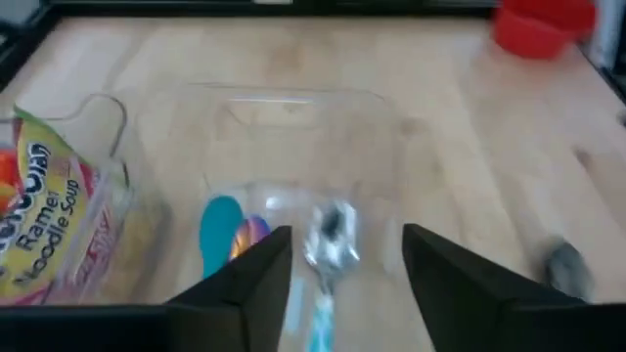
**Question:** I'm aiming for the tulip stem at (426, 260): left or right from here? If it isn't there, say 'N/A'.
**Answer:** N/A

